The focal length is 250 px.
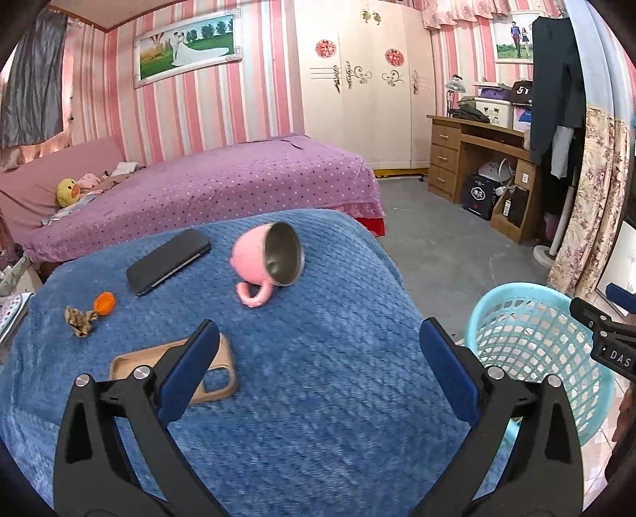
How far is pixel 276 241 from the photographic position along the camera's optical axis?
319 mm

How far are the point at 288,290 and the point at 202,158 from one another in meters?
1.761

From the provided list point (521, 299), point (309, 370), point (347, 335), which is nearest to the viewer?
point (309, 370)

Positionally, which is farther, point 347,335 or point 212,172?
point 212,172

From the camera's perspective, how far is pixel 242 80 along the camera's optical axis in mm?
2176

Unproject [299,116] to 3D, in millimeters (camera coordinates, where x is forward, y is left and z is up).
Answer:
(2267, 185, 1415)

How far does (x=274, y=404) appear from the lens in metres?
0.170

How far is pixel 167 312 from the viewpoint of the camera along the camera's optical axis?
26.5 cm

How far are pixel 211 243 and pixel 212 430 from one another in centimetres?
30.7

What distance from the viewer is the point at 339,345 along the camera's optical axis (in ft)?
0.718

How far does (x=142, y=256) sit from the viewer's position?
0.365 meters

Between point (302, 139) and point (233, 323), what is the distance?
178.0cm

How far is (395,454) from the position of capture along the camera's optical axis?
0.125m

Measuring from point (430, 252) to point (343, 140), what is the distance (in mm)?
1532

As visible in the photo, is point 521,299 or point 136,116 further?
point 136,116

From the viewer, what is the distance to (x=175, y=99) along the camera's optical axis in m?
2.044

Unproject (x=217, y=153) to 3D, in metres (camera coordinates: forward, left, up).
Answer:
(1.714, 0.790, 0.786)
